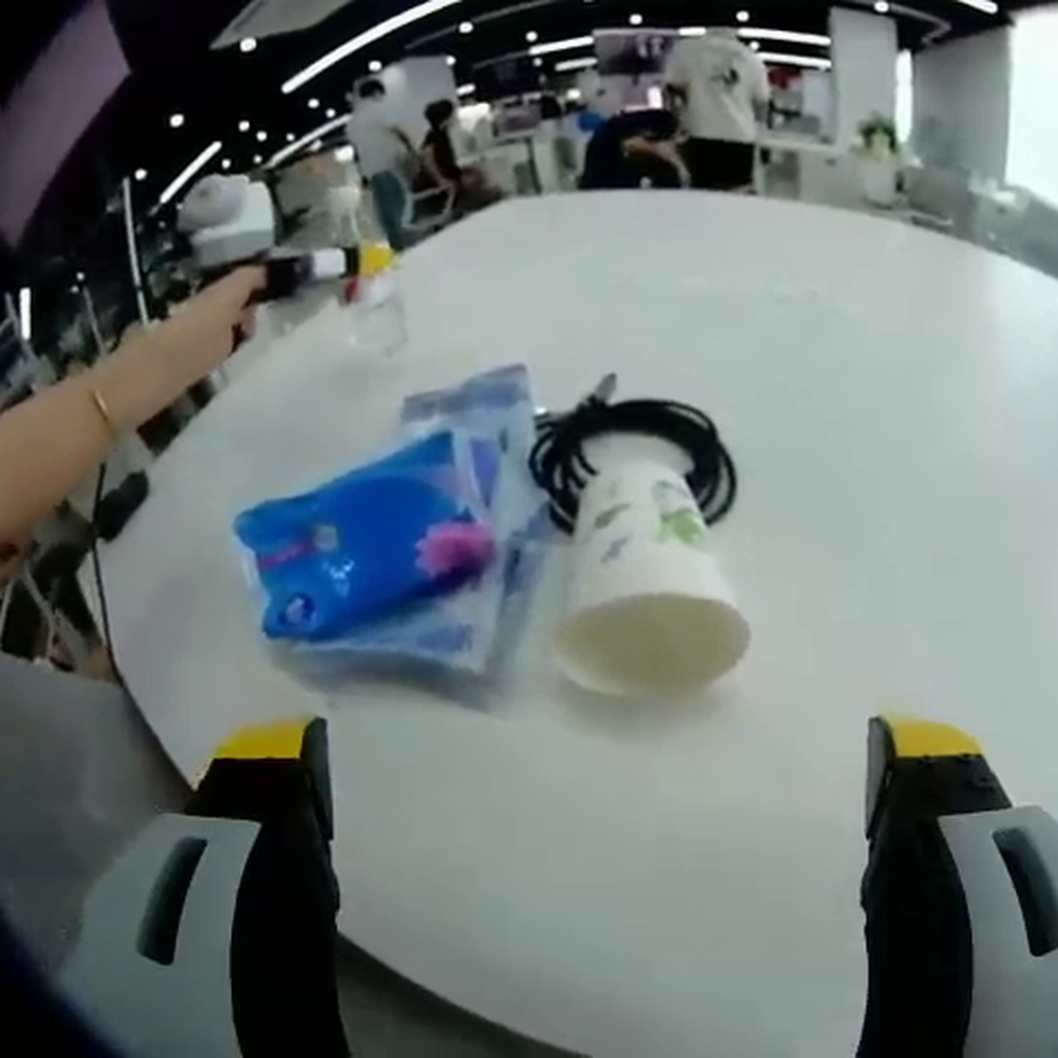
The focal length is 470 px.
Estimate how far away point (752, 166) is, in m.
1.874
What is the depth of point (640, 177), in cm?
188.5
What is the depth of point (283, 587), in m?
0.202
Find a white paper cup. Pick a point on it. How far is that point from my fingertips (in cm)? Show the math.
Where the fingertips would meet: pixel (632, 711), depth ≈ 12.8 cm
White paper cup: pixel (655, 627), depth ≈ 14.7 cm
Ahead = object depth − fingertip depth = 14.7 − 12.8 = 1.9 cm
Right of the fingertips ≈ 0.9 cm
Down from the fingertips ≈ -2.1 cm
Straight-line distance = √(ahead² + right² + down²) = √(1.9² + 0.9² + (-2.1)²) = 3.0 cm
